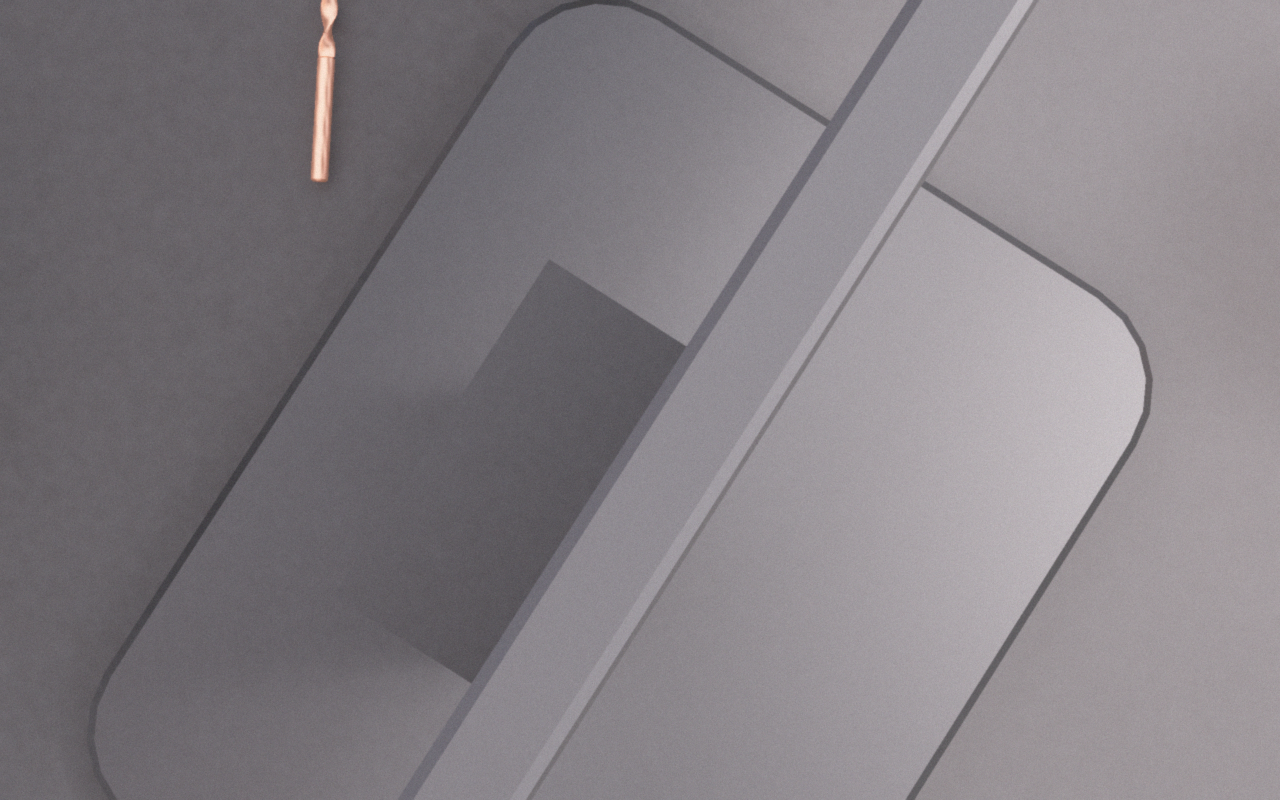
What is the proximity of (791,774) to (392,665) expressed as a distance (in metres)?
0.093

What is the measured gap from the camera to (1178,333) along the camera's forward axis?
2.300 ft

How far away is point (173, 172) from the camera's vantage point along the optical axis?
701 millimetres

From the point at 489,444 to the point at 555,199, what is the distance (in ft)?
0.913

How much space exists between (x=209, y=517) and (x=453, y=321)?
7.1 cm

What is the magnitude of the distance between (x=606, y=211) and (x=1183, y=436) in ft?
0.468

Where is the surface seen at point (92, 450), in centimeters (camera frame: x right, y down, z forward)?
(-12.6, 1.2, 69.7)

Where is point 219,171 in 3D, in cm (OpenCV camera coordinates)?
(-9.7, -5.3, 70.1)

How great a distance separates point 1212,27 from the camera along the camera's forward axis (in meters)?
0.705

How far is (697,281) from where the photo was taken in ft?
2.266

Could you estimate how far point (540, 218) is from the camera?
0.691 m

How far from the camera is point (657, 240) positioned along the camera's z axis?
69.1 cm

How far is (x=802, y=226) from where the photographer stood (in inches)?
8.90

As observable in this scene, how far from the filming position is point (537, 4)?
704 millimetres

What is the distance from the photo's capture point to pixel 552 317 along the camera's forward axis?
419 mm

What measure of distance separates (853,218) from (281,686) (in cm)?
47.5

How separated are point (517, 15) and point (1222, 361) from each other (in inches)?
7.15

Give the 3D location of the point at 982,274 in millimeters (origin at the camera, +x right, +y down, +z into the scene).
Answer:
(78, -29, 691)
